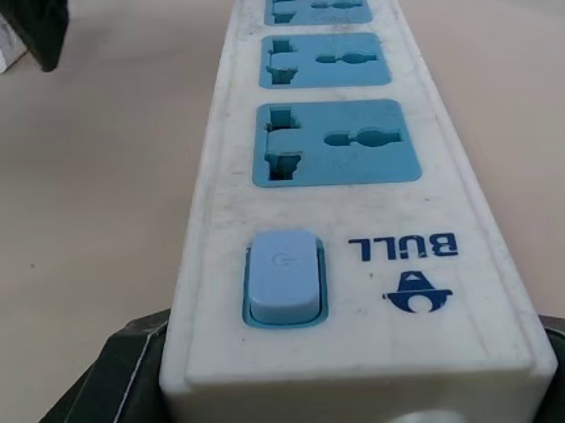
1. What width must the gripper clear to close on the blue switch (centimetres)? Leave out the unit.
1.0
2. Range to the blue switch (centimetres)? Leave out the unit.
7.5
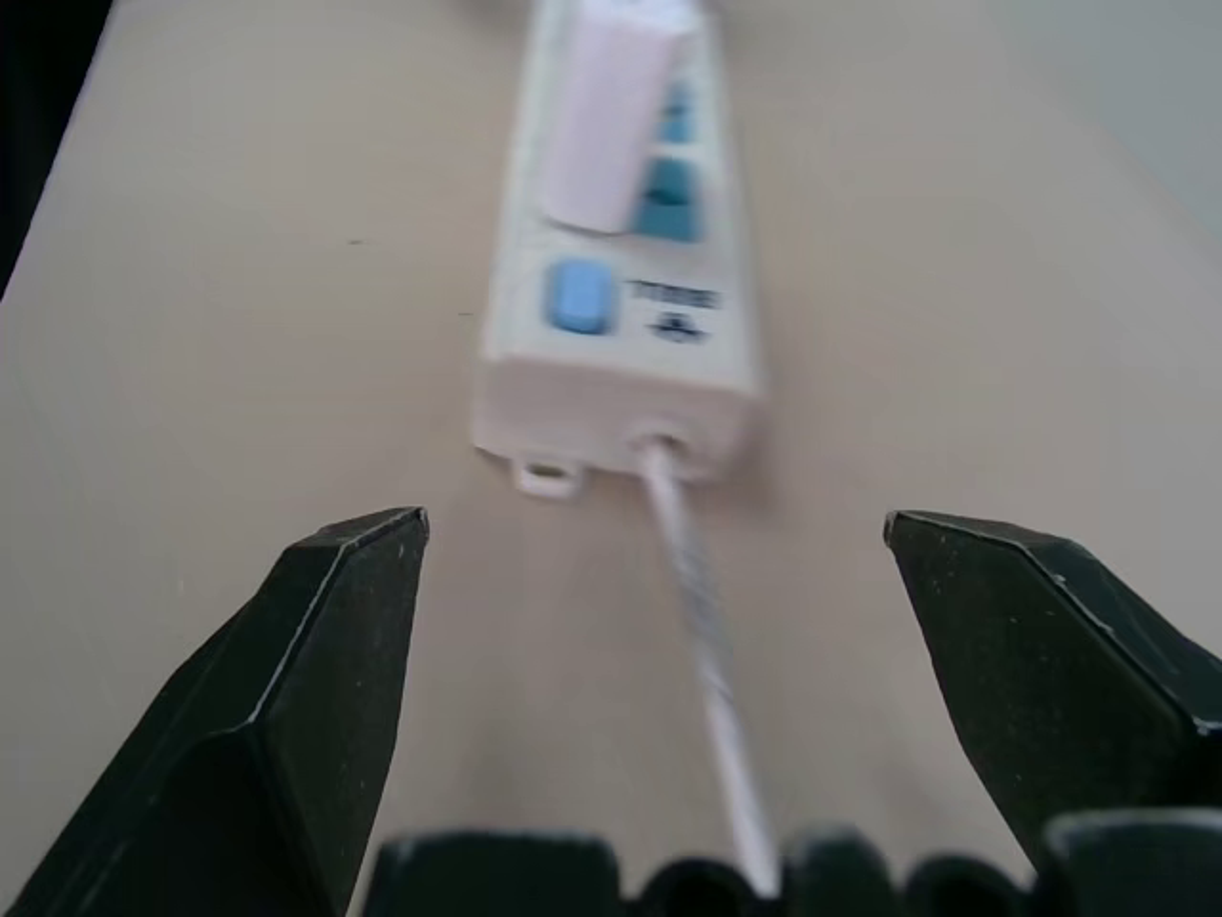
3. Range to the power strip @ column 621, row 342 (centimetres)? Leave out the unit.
15.8
